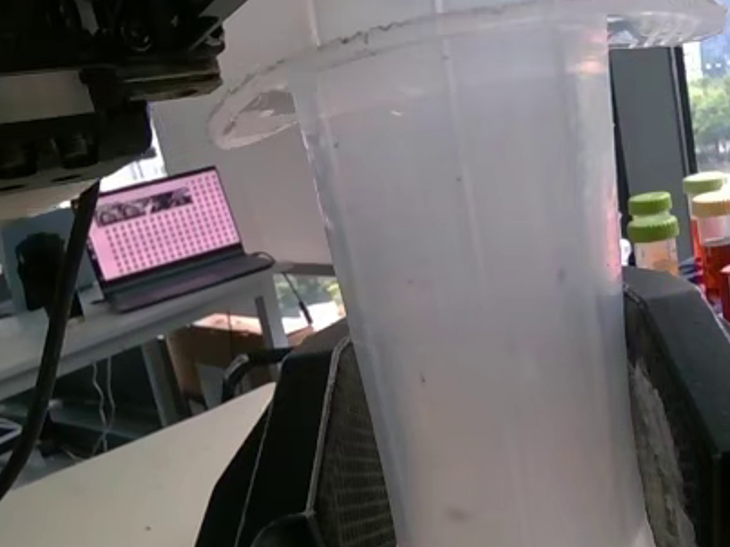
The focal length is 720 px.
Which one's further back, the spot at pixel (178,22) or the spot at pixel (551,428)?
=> The spot at pixel (178,22).
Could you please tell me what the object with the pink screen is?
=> A laptop
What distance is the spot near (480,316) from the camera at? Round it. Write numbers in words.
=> Seven centimetres.
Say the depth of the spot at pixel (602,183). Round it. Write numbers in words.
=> Seven centimetres.
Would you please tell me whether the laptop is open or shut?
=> It is open
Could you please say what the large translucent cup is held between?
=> The cup is held between the two black gripper fingers.
